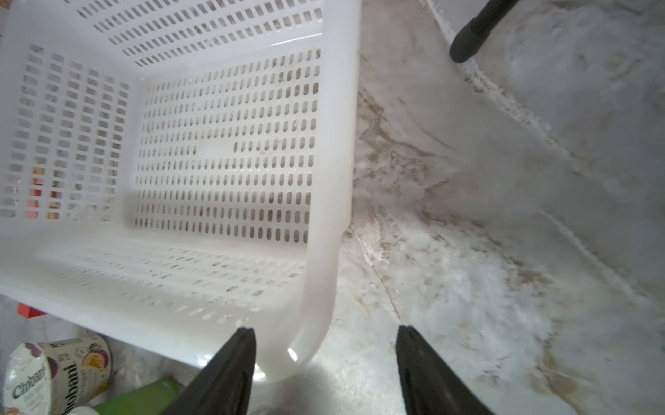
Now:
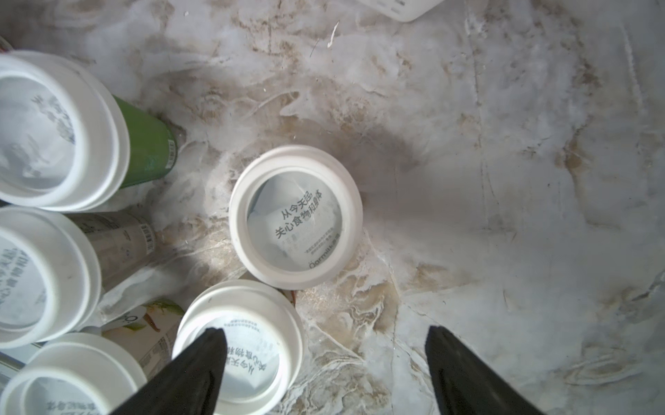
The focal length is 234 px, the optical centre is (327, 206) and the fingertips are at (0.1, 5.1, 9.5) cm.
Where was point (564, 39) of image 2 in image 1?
[475, 243]
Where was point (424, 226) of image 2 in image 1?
out of view
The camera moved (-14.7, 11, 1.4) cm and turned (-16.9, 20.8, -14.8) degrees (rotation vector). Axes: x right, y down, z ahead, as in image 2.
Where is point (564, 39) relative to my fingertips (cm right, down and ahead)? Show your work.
In image 1: (475, 243)
Lens distortion: small
Without the rotation = (475, 243) rotated by (16.9, -20.8, 14.8) degrees = (370, 194)
Shift in x = 370 - 564 = -194 px
Pixels from centre = 370 - 327 = 43 px
Depth = (focal length * move right - pixels from centre * move ahead) / shift = (234 * (-14.7) - 43 * 1.4) / (-194) = (-3439.8 - 60.2) / (-194) = -3500 / (-194) = 18.0 cm
Right of the camera ~ 18.4 cm
Down from the camera ~ -12.1 cm
Offset = (right, down, depth) - fingertips = (18.4, -12.1, 18.0) - (0.1, 5.1, 9.5) = (18.3, -17.2, 8.5) cm
Between the fingers? no
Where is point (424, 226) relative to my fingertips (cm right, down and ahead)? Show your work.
In image 1: out of view, so can't triangulate
Depth ~ 19.6 cm
Right of the camera ~ 8.1 cm
Down from the camera ~ 1.5 cm
Offset = (right, down, depth) - fingertips = (8.1, 1.5, 19.6) - (0.1, 5.1, 9.5) = (8.0, -3.6, 10.1) cm
Between the fingers? no
